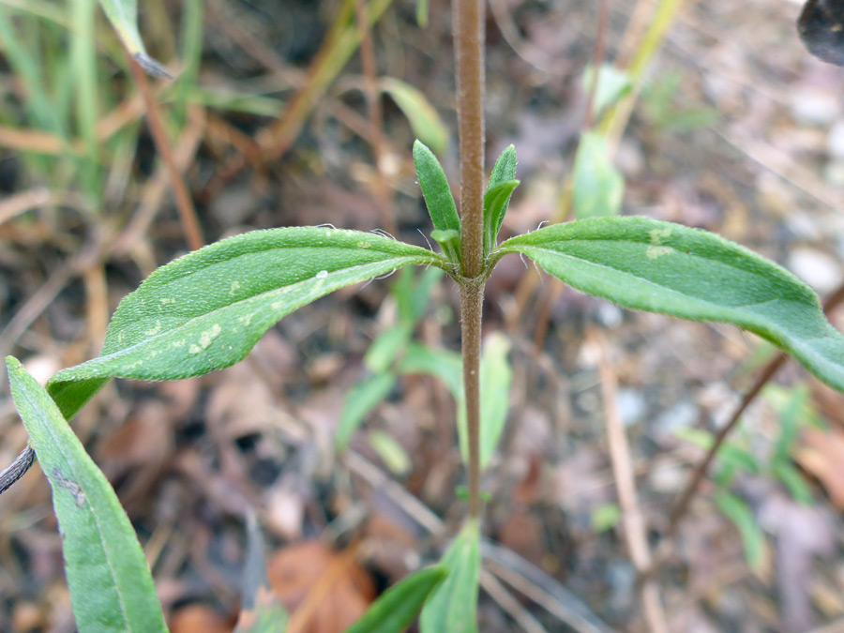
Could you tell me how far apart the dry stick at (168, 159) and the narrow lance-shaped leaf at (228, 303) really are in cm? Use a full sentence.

The segment joining the dry stick at (168, 159) and the narrow lance-shaped leaf at (228, 303) has a length of 8.2 cm.

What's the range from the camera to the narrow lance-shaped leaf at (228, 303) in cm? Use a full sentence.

The narrow lance-shaped leaf at (228, 303) appears at a camera distance of 9.5 cm.

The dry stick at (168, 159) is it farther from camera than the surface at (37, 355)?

no

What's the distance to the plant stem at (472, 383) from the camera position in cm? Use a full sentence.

The estimated depth of the plant stem at (472, 383) from the camera is 11.4 cm.

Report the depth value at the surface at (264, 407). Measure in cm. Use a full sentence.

From where the picture was taken, the surface at (264, 407) is about 23.1 cm away.

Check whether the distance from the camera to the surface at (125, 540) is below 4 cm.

no

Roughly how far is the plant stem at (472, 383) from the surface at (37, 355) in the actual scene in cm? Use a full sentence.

The plant stem at (472, 383) and the surface at (37, 355) sit about 16.6 cm from each other.

